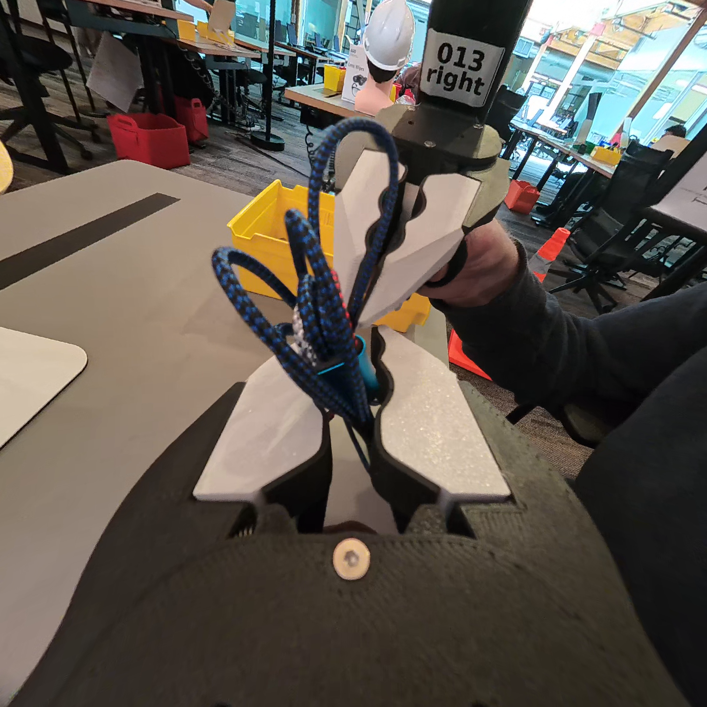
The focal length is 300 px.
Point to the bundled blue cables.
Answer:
(306,291)

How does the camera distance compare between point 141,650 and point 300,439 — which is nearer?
point 141,650

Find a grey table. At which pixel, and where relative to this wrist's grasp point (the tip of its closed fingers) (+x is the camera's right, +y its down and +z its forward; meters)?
[126,344], offset (-0.262, 0.000, 0.199)

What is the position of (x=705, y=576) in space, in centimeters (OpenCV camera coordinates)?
(23.3, 14.7, 19.6)

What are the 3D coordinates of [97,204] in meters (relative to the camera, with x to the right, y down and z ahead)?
(-0.449, -0.261, 0.521)

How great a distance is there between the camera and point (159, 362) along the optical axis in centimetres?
33.5

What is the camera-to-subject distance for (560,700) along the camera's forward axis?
0.036 metres

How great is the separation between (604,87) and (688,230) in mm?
7094

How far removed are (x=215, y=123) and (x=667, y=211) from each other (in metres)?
4.387

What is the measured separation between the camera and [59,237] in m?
0.439

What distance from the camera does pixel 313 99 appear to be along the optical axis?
4.573ft

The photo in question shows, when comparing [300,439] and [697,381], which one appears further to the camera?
[697,381]

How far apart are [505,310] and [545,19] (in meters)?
7.702

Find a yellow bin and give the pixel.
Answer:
[264,237]

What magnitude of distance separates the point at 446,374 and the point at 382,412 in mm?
28

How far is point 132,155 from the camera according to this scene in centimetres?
214.0

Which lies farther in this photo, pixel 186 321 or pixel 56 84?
pixel 56 84

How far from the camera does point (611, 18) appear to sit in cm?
476.7

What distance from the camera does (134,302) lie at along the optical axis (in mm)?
388

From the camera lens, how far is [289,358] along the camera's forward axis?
7.1 cm
